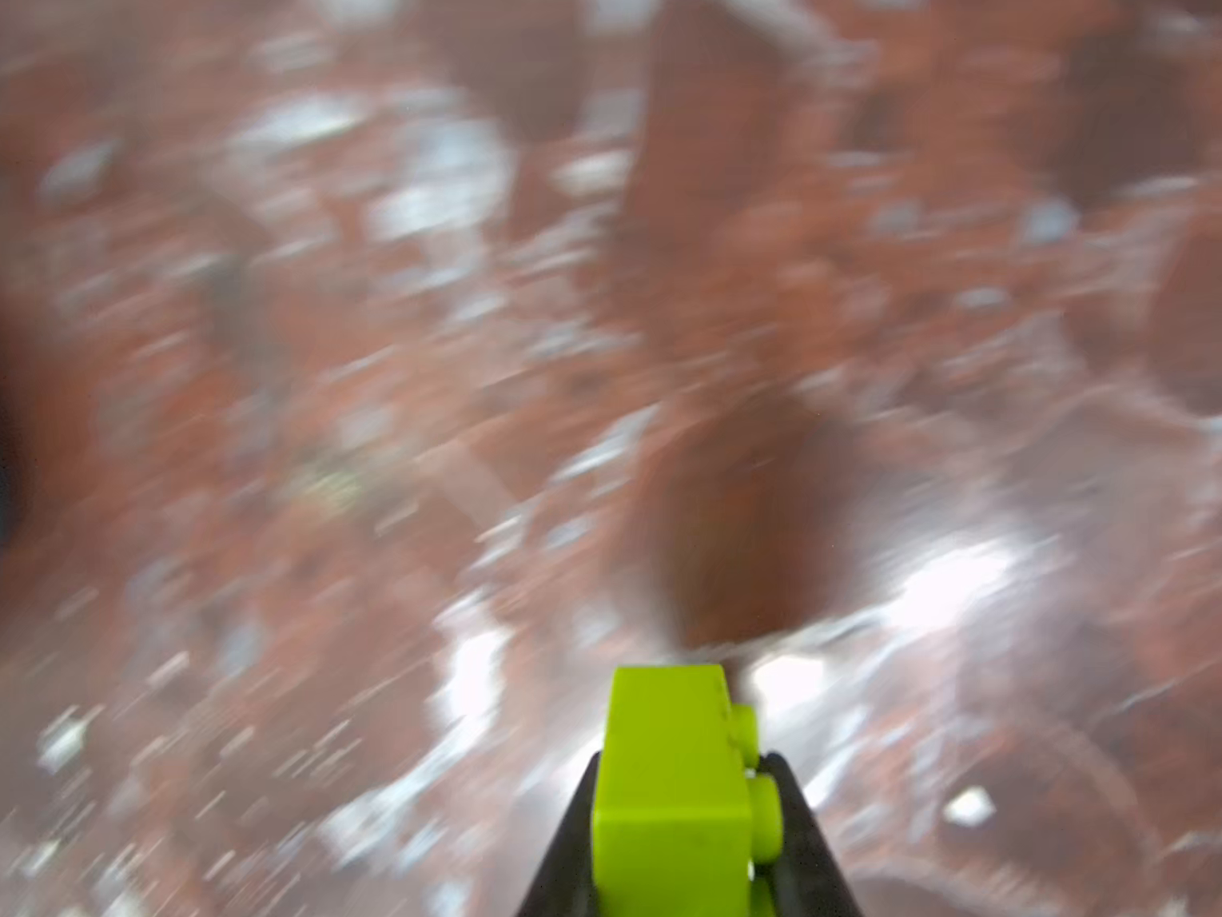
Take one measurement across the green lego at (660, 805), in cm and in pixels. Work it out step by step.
Real size ≈ 2.4 cm
Edge pixels: (593, 805), (780, 805)
Apparent size = 780 − 593 = 187 px
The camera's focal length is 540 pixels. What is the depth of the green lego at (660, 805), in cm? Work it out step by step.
Distance = focal length × real size / apparent size = 540 × 2.4 / 187 = 6.9 cm
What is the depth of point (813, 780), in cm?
11.9
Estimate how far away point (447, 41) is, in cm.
9.2
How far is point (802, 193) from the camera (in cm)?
9.0
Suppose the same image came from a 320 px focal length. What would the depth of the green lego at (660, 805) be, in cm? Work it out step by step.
Distance = focal length × real size / apparent size = 320 × 2.4 / 187 = 4.1 cm
